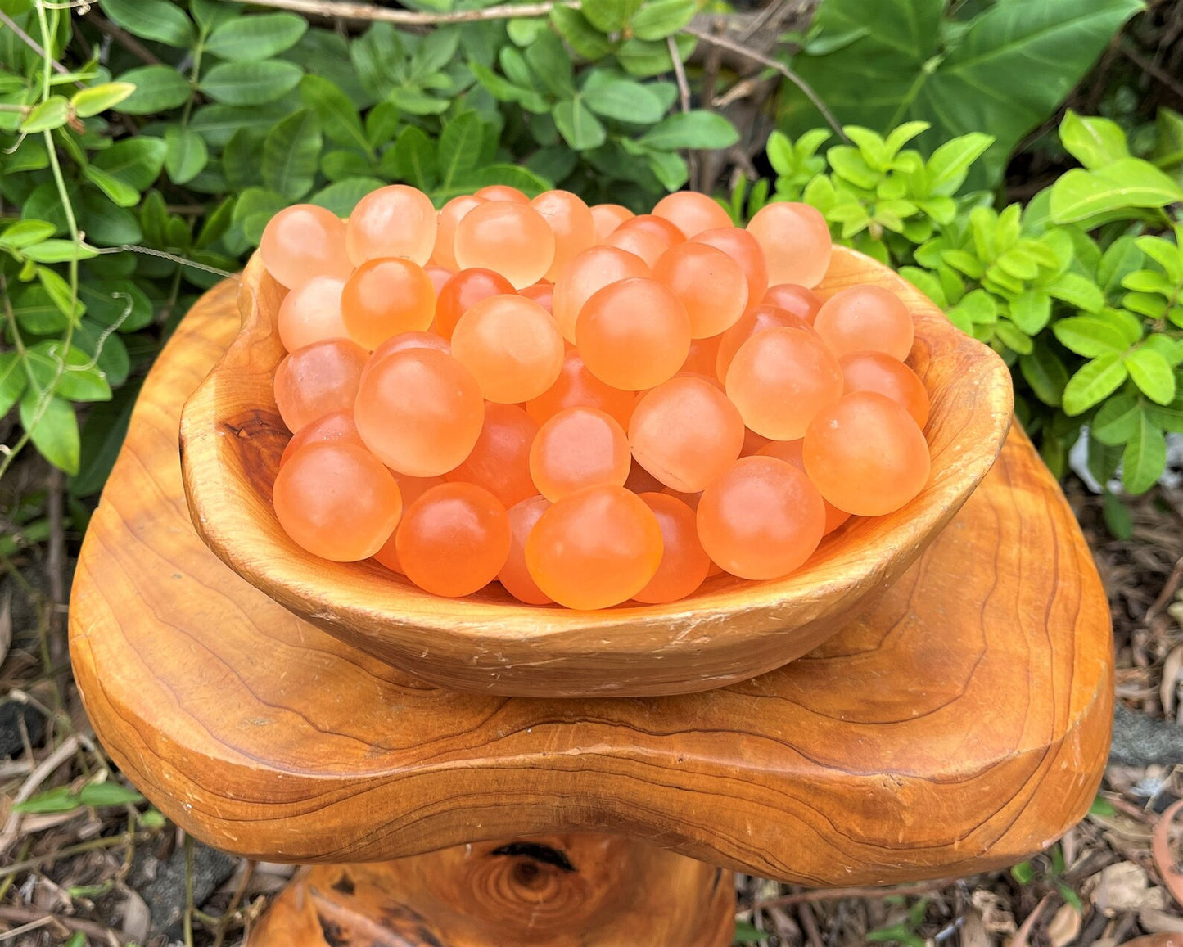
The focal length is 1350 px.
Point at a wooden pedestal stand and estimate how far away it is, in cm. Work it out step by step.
Location: (531, 773)
Edge pixels: (91, 717), (1106, 752)
Size in pixels = √((1106 − 91)² + (752 − 717)²) = 1016 px
Real size ≈ 37.0 cm
Distance = focal length × real size ÷ size in pixels = 1350 × 37.0 ÷ 1016 = 49.2 cm
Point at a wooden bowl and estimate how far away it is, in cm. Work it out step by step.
Location: (553, 633)
Edge pixels: (210, 544), (938, 532)
Size in pixels = √((938 − 210)² + (544 − 532)²) = 728 px
Real size ≈ 23.2 cm
Distance = focal length × real size ÷ size in pixels = 1350 × 23.2 ÷ 728 = 43.0 cm
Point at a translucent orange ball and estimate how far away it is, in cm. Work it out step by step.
Location: (594, 547)
Edge pixels: (530, 572), (658, 524)
Size in pixels = √((658 − 530)² + (572 − 524)²) = 137 px
Real size ≈ 4.3 cm
Distance = focal length × real size ÷ size in pixels = 1350 × 4.3 ÷ 137 = 42.4 cm
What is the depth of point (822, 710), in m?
0.487
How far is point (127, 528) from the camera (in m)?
0.559
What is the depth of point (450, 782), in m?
0.474
